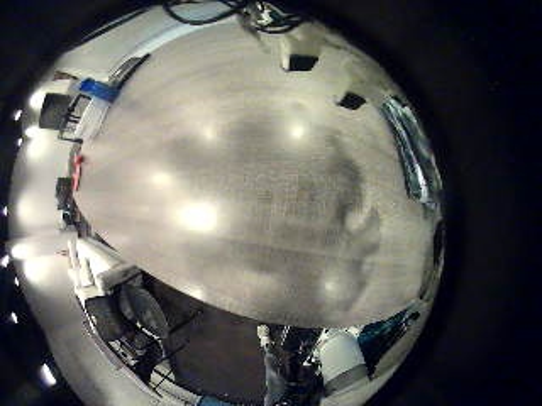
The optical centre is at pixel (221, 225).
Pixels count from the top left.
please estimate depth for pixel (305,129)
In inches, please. About 4.1 inches from the camera.
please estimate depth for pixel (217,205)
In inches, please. About 5.8 inches from the camera.
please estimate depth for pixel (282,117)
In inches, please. About 4.4 inches from the camera.
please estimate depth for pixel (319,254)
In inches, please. About 4.3 inches from the camera.
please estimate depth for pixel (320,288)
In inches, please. About 4.3 inches from the camera.
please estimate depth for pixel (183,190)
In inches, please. About 6.4 inches from the camera.
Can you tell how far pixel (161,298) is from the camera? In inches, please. 50.1 inches, roughly.
